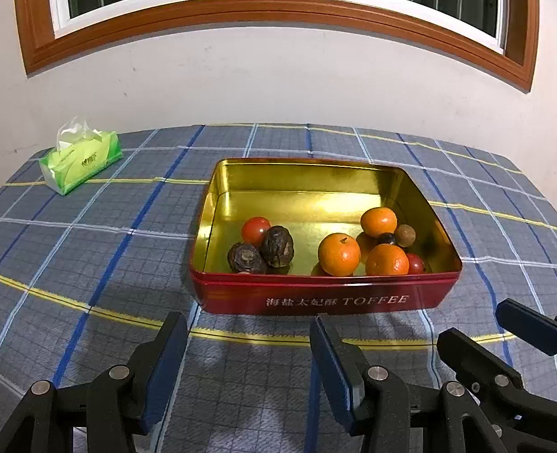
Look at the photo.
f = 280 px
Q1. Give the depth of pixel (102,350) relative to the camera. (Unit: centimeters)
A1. The camera is separated from pixel (102,350) by 18.1 cm.

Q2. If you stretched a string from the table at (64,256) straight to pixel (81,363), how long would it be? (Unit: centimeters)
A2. The estimated distance from pixel (81,363) to the table at (64,256) is 14.7 cm.

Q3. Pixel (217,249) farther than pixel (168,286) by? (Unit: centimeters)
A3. The additional distance from the camera to pixel (217,249), beyond pixel (168,286), is 3.7 cm.

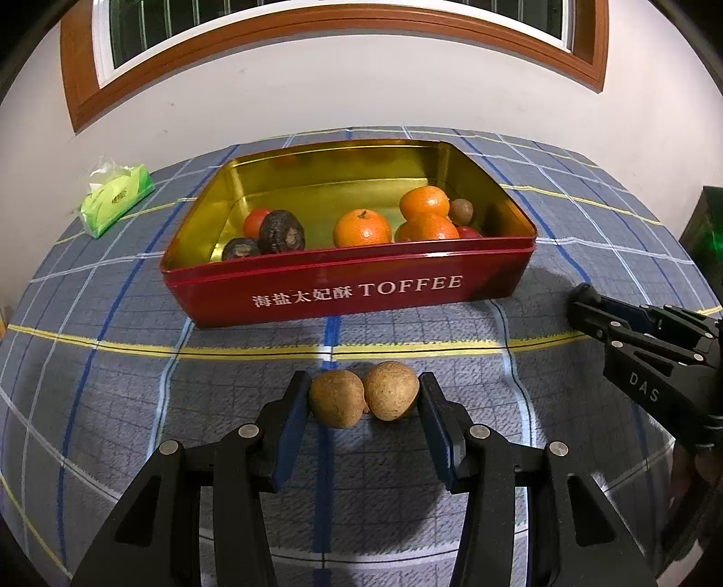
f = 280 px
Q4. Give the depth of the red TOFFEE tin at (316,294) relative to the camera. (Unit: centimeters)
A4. The camera is separated from the red TOFFEE tin at (316,294) by 15.2 cm.

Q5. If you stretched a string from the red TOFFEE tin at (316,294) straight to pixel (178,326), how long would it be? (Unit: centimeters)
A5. The estimated distance from pixel (178,326) to the red TOFFEE tin at (316,294) is 10.8 cm.

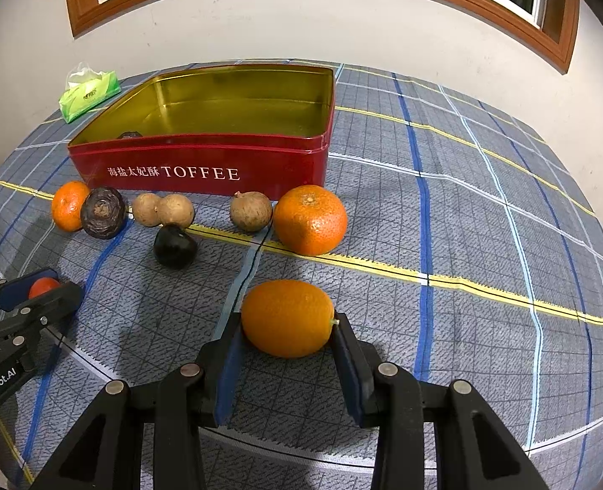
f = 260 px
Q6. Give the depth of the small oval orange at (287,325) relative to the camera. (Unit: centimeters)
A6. The camera is separated from the small oval orange at (287,325) by 9.9 cm.

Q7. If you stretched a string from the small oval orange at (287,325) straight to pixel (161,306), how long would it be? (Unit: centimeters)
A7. The estimated distance from pixel (161,306) to the small oval orange at (287,325) is 7.7 cm.

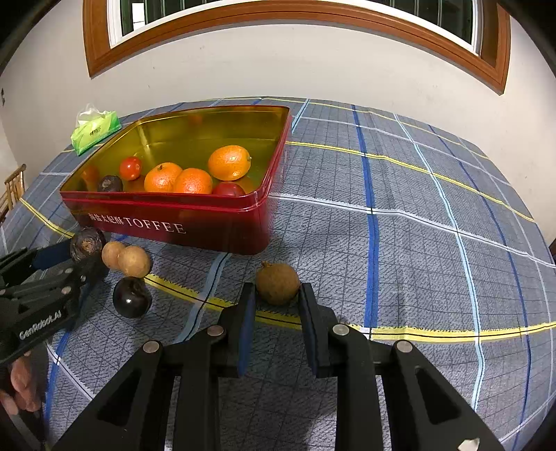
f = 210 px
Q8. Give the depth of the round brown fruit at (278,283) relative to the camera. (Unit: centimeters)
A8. The camera is separated from the round brown fruit at (278,283) by 11.2 cm.

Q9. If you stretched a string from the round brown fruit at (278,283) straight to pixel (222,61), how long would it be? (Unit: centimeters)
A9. The estimated distance from pixel (222,61) to the round brown fruit at (278,283) is 64.9 cm.

